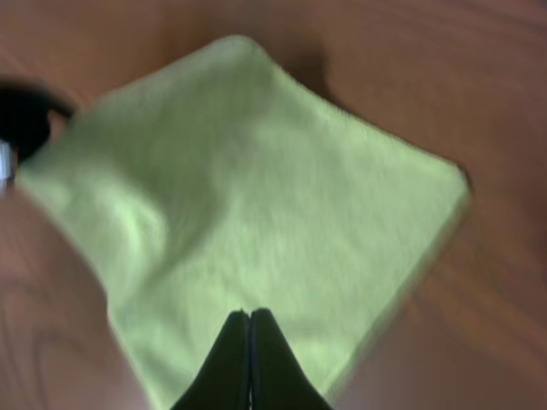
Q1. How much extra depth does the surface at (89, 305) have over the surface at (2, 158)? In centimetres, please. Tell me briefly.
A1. Approximately 19.4 cm.

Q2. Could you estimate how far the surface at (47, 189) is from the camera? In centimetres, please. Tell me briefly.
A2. Around 24.2 cm.

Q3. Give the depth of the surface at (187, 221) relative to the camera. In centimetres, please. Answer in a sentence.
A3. The depth is 30.5 cm.

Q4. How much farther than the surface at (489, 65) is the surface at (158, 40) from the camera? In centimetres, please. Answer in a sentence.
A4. The gap is 14.3 cm.

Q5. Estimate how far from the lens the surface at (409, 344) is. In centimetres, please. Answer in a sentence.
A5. The camera is 23.0 cm from the surface at (409, 344).

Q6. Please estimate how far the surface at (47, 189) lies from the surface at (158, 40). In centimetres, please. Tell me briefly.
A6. Around 24.2 cm, point to point.

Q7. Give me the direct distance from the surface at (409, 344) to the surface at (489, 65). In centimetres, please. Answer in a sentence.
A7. I get 19.5 cm.

